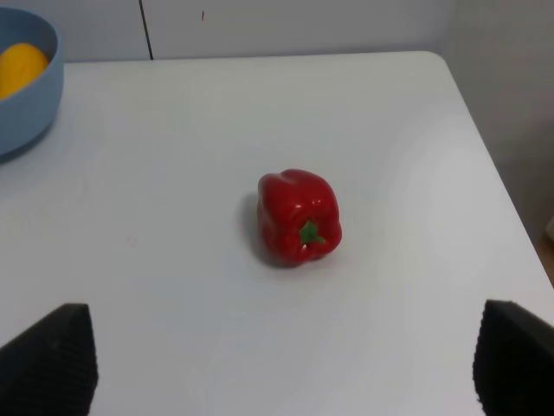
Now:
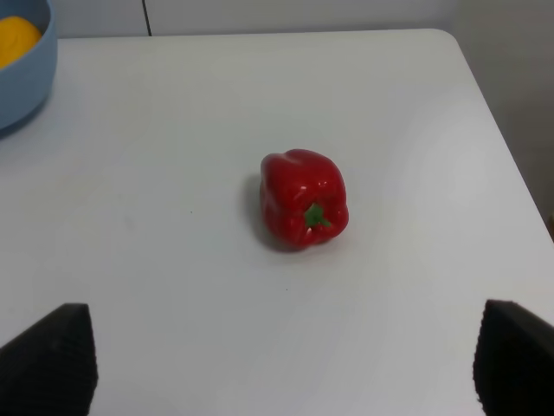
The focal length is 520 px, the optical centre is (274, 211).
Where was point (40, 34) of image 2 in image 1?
[47, 60]
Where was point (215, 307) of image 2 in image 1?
[215, 321]
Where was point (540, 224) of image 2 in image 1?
[526, 240]
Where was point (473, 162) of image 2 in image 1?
[462, 180]
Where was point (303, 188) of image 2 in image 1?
[298, 207]
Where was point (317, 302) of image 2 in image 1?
[312, 315]
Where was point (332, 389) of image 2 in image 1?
[327, 399]
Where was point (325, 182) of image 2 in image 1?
[318, 200]
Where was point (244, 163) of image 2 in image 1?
[242, 182]
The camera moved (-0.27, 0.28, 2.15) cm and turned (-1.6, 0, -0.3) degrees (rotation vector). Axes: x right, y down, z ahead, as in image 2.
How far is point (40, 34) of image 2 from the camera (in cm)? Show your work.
Same point in image 1: (47, 60)
Lens distortion: small
Corrected for the turn = (47, 60) rotated by (1.6, 0, 0.3) degrees = (46, 43)
Disparity in y = 43 - 34 = 9 px, too small to triangulate
Depth by eye ≈ 54.2 cm
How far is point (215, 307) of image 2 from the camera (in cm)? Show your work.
Same point in image 1: (215, 321)
Lens distortion: small
Corrected for the turn = (215, 321) rotated by (1.6, 0, 0.3) degrees = (215, 306)
Disparity in y = 306 - 307 = -1 px, too small to triangulate
Depth by eye ≈ 42.2 cm
